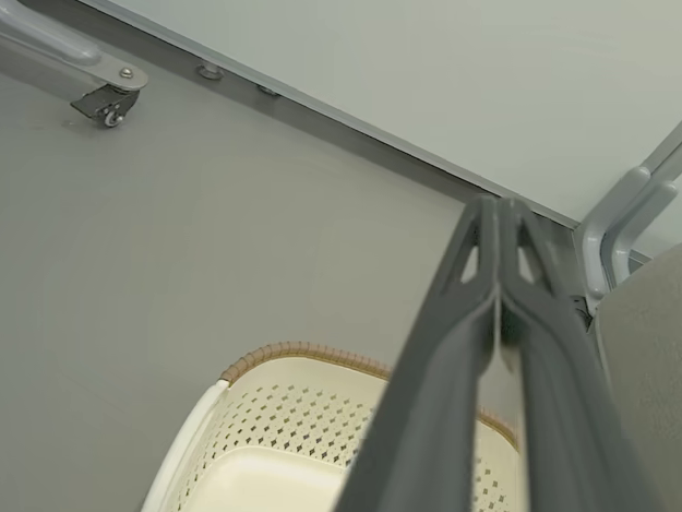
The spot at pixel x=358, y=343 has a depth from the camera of 26.7 in.
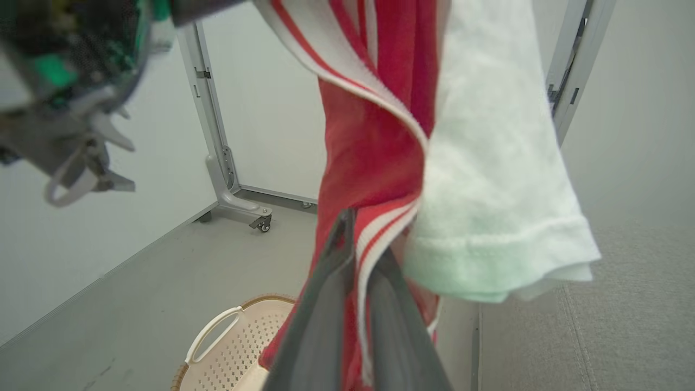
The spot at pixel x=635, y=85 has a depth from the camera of 20.2 in.
